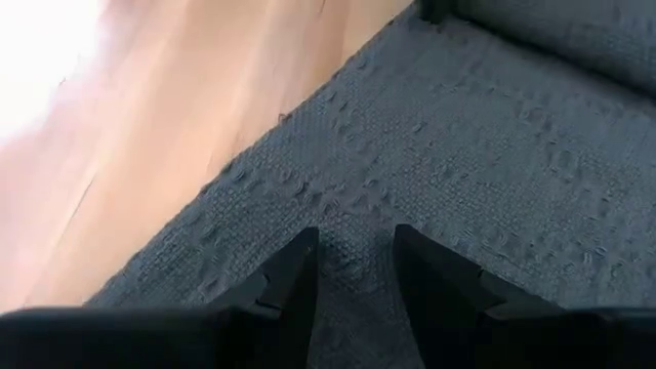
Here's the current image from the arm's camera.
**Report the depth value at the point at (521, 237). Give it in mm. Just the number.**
109

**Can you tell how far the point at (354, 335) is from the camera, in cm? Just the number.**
9.9

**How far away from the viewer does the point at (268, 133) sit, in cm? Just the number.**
13.0

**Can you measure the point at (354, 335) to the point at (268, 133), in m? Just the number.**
0.079

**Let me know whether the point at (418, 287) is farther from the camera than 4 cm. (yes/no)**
yes

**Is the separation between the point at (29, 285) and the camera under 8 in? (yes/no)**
yes

